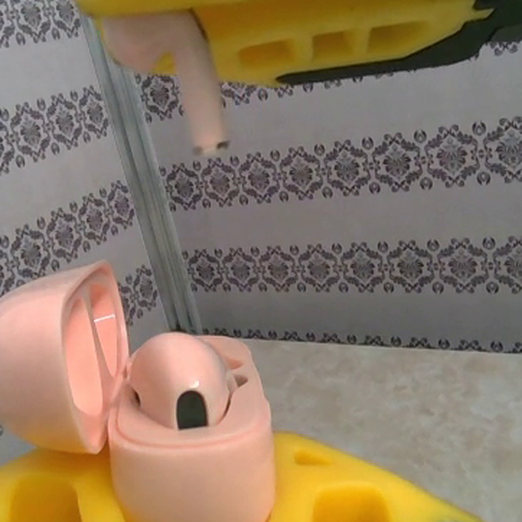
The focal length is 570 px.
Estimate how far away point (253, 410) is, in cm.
6.9
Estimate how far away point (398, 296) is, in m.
0.719
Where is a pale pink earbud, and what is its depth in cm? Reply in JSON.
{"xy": [180, 379], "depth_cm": 6.6}
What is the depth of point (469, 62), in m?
0.577
